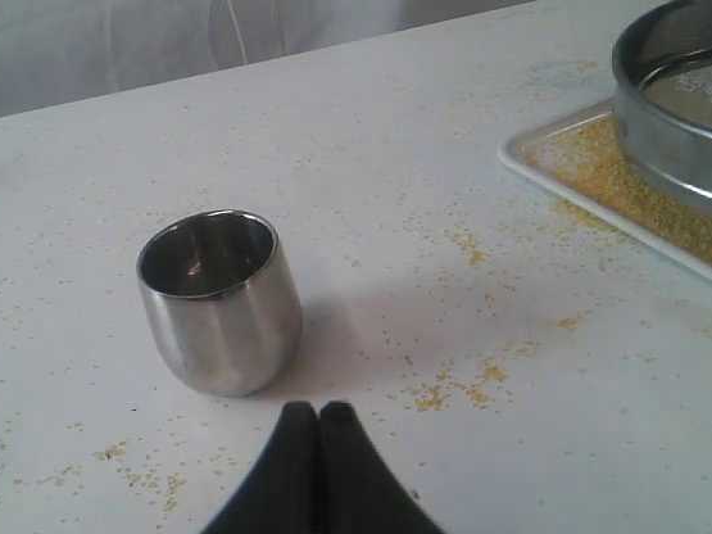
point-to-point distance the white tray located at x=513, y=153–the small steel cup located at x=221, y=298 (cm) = 28.8
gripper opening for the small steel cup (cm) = 6.8
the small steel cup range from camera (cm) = 26.8
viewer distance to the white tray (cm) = 46.4
